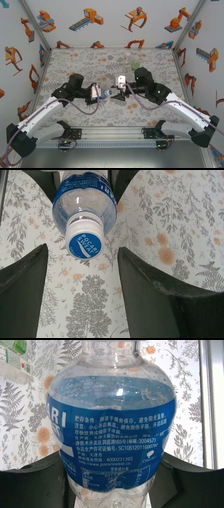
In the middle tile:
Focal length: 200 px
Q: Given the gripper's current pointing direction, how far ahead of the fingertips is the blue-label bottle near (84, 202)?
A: approx. 47 mm
